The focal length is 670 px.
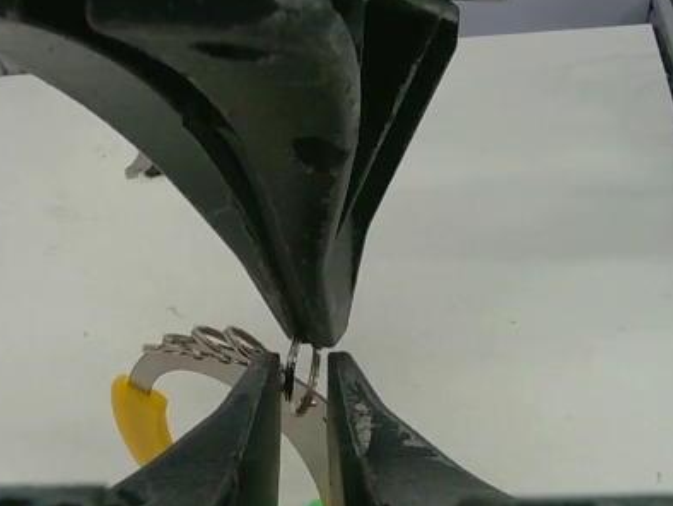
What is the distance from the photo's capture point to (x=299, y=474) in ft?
1.006

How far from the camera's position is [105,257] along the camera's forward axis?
46.3 centimetres

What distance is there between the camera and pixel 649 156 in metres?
0.451

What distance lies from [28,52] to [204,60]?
0.021m

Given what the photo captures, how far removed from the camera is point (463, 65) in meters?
0.595

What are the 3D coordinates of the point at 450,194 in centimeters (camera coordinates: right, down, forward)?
(7.6, -3.9, 45.4)

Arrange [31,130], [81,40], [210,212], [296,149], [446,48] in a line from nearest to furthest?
[81,40]
[296,149]
[210,212]
[446,48]
[31,130]

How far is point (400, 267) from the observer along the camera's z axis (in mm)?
405

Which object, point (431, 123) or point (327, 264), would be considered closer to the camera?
point (327, 264)

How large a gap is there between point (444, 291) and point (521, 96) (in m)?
0.227

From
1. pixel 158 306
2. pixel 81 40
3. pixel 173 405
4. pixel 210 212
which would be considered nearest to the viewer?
pixel 81 40

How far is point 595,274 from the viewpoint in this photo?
376 millimetres

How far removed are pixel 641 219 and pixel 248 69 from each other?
38.4 centimetres

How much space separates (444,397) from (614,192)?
0.631 feet

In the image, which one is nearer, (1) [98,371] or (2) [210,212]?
(2) [210,212]

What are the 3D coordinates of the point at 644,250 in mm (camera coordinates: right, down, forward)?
(175, -1, 384)

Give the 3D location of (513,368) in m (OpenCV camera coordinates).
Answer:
(0.088, 0.058, 0.335)

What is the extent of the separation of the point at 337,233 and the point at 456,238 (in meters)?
0.297

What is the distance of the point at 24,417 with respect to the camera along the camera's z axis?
0.360m

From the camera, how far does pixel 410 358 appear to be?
0.350 m

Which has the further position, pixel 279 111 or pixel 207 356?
pixel 207 356

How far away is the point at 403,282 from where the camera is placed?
0.395 metres

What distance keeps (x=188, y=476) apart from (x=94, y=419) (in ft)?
0.985
